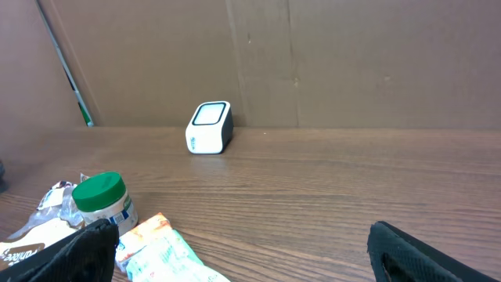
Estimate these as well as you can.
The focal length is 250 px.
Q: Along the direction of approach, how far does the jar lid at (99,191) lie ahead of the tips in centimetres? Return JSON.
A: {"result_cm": 21.0}
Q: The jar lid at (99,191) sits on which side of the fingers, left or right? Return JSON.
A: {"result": "left"}
